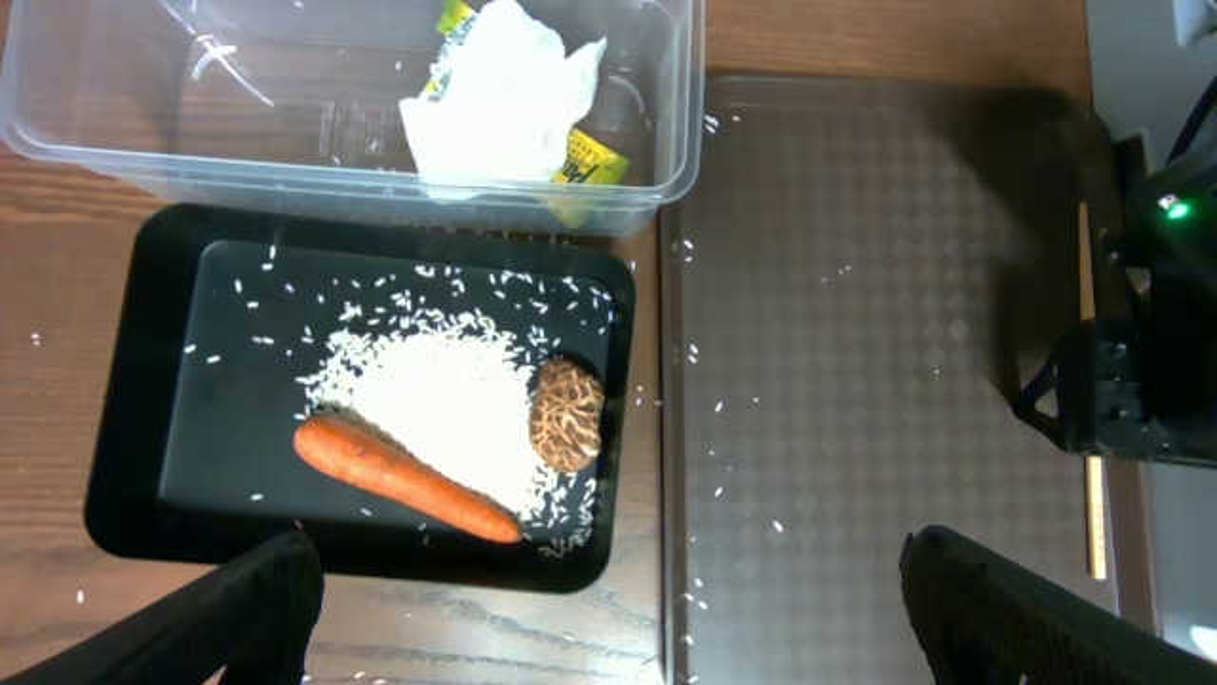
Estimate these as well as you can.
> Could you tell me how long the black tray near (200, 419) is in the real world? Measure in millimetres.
280
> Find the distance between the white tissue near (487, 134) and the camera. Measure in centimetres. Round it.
34
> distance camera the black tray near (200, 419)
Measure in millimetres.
355
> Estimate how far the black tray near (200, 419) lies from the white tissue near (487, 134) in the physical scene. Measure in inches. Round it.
9
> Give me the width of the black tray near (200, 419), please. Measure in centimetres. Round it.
20
